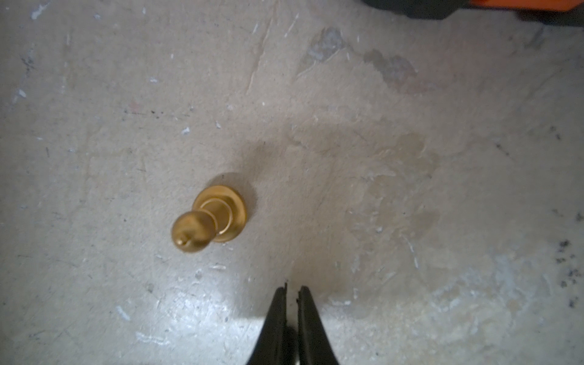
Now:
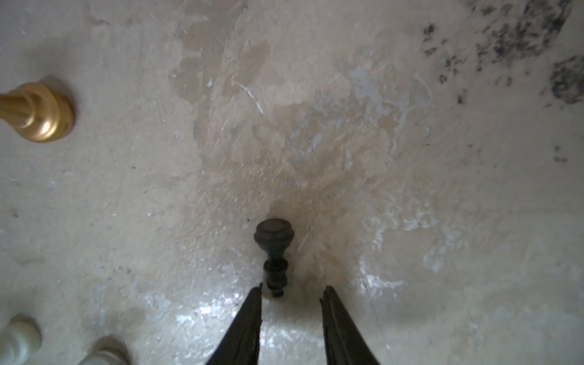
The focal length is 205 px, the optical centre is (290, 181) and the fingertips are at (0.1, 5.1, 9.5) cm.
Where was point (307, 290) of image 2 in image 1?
out of view
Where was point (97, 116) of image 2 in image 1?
[267, 224]
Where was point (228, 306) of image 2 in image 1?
out of view
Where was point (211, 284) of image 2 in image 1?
out of view
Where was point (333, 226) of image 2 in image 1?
out of view
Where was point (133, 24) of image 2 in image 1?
[328, 156]
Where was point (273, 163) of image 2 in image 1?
[413, 312]
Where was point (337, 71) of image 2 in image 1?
[487, 253]
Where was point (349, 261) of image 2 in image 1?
out of view
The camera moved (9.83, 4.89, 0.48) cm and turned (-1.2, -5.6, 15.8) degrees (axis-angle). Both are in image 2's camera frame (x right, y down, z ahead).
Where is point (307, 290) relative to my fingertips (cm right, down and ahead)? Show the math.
Match in image 1: out of view, so can't triangulate
Depth ≈ 10.1 cm
Right of the camera ≈ 0.8 cm
Down from the camera ≈ 5.0 cm
From the fingertips = (right, down, depth) − fingertips = (0.8, 5.0, 10.1) − (0.1, 5.1, 9.5) = (0.7, -0.1, 0.6) cm
Between the fingers? maybe
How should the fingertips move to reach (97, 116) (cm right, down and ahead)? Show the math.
Match in image 1: (267, 224)
Lens distortion: small
Corrected for the turn = (267, 224) rotated by (1.2, 5.6, -15.8) degrees = (299, 221)
Shift in x = 299 − 97 = 202 px
Pixels from centre = 299 − 290 = 9 px
Depth = (focal length × move right − pixels from centre × move ahead) / shift = (205 × 9.83 − 9 × 0.48) / 202 = (2015.15 − 4.32) / 202 = 2010.83 / 202 = 10.0 cm
Right of the camera ≈ -9.5 cm
Down from the camera ≈ -3.0 cm
From the fingertips = (right, down, depth) − fingertips = (-9.5, -3.0, 10.0) − (0.1, 5.1, 9.5) = (-9.6, -8.1, 0.5) cm
Between the fingers? no
